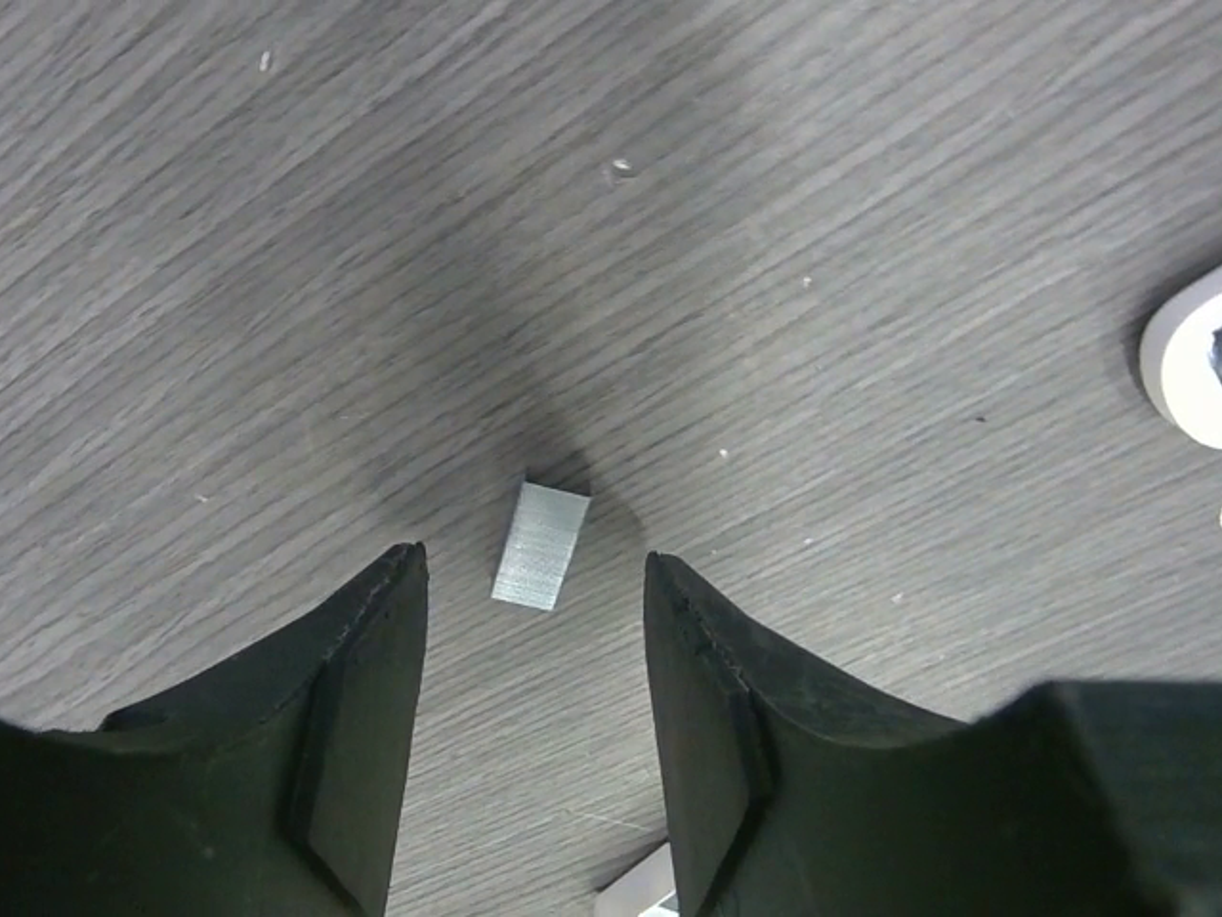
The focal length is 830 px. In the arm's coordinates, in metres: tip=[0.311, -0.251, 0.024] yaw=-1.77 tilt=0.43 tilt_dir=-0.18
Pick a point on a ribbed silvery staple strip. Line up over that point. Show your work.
Ribbed silvery staple strip: pixel (548, 514)
Going straight down, the gripper lands at: (533, 539)
Offset right in the image ~ 0.003 m
Offset up in the image ~ 0.005 m
Image right, in the arm's axes = (cos(yaw), sin(yaw)) = (cos(-1.77), sin(-1.77)) = (-0.198, -0.980)
Image up, in the arm's axes = (-sin(yaw), cos(yaw)) = (0.980, -0.198)
Move = offset right * image right + offset up * image up = 0.003 * (-0.198, -0.980) + 0.005 * (0.980, -0.198) = (0.004, -0.004) m
New position = tip + move = (0.311, -0.251) + (0.004, -0.004) = (0.315, -0.255) m
Length of the move = sqrt(0.004**2 + (-0.004)**2) = 0.006 m
Already lined up (within 0.02 m)? 0.006 < 0.02, so yes
